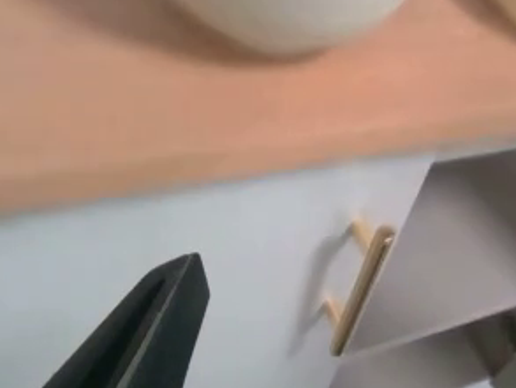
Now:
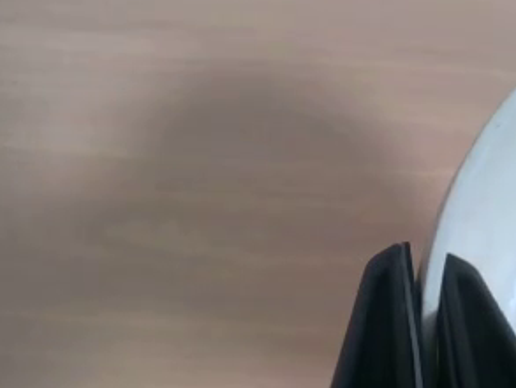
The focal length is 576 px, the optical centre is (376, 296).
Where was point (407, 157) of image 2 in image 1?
out of view
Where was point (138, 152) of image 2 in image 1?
out of view
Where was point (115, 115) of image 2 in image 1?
out of view
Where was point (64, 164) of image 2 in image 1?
out of view
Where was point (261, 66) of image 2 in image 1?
out of view
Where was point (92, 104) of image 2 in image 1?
out of view
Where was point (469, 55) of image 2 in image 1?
out of view
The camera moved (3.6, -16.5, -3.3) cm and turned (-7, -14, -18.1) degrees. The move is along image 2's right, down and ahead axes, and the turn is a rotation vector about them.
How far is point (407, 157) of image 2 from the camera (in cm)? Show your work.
In image 1: out of view, so can't triangulate
Estimated depth ≈ 30.4 cm
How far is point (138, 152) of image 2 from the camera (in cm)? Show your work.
In image 1: out of view, so can't triangulate
Estimated depth ≈ 27.2 cm
